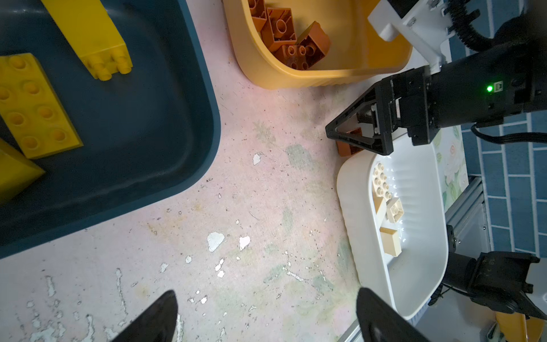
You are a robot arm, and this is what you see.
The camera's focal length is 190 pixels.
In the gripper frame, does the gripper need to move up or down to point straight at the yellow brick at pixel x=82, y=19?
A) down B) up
B) up
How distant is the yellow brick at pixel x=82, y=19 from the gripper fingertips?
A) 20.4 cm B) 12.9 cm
A) 20.4 cm
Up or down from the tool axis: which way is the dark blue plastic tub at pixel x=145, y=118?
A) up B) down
A) up
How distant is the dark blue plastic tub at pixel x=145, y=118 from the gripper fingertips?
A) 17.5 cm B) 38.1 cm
A) 17.5 cm
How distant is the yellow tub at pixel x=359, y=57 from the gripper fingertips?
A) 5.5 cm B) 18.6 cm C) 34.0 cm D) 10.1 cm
C) 34.0 cm
